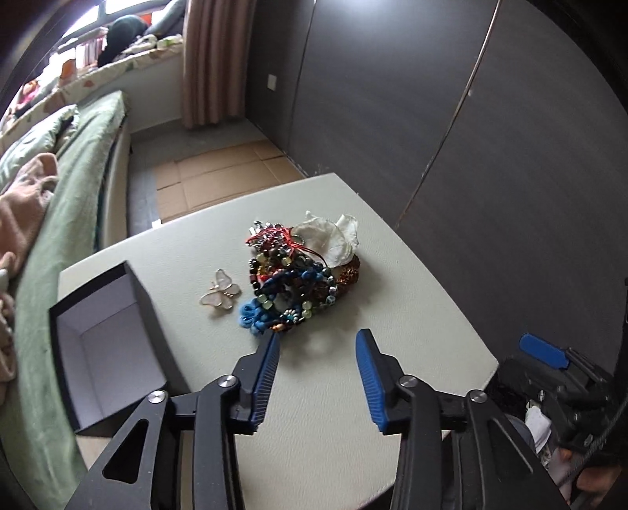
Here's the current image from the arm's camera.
- closer to viewer the pink butterfly brooch at 222,292 vs the dark wardrobe wall at 451,118: the pink butterfly brooch
- camera-nearest of the point at 462,380 and the point at 452,148: the point at 462,380
- the pale table at 412,298 camera depth: 9.8 inches
- depth to the point at 392,445: 6.3 inches
- spatial distance the point at 462,380 to the dark wardrobe wall at 451,118: 22.0 inches
- depth to the point at 134,156: 40.2 inches
